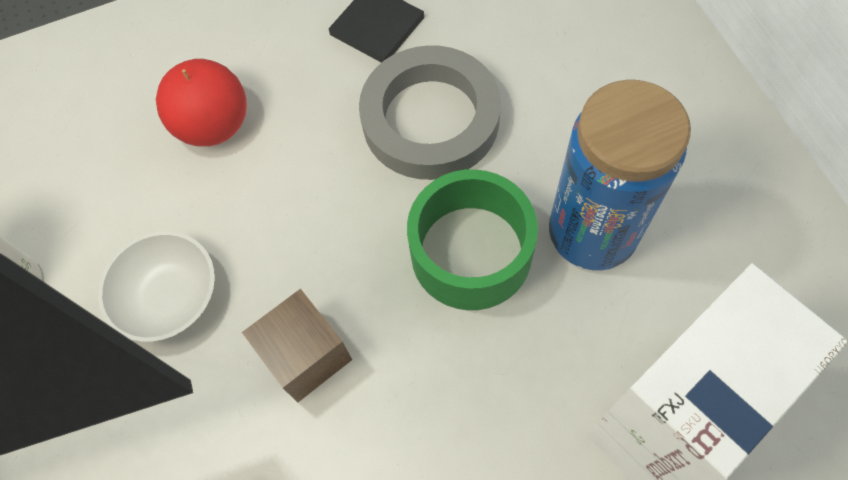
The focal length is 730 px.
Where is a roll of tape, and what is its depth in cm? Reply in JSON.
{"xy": [421, 71], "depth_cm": 61.1}
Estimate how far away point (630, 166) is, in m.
0.41
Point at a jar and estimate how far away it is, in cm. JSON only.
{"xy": [617, 172], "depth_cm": 41.6}
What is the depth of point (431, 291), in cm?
53.6
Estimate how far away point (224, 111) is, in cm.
56.5
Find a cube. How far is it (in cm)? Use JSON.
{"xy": [297, 345], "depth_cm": 48.6}
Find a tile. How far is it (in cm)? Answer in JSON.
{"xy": [376, 26], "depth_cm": 64.0}
